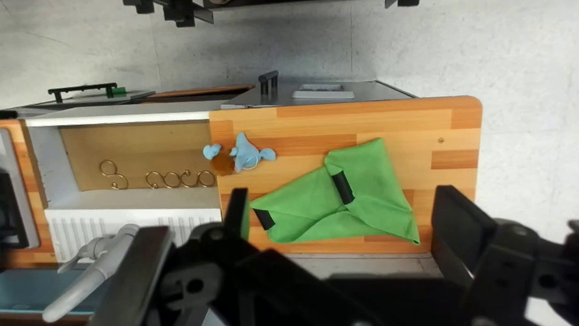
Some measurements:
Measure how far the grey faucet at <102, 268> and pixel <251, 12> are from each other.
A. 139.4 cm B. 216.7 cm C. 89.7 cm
C.
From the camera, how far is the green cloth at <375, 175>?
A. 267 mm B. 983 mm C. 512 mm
C.
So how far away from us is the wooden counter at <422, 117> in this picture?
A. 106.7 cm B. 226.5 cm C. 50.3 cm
C.
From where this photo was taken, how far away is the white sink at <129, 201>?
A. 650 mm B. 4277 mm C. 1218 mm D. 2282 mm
A.
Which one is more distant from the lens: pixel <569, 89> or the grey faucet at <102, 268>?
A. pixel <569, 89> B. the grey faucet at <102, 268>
A.
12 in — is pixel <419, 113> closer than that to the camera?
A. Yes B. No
B.
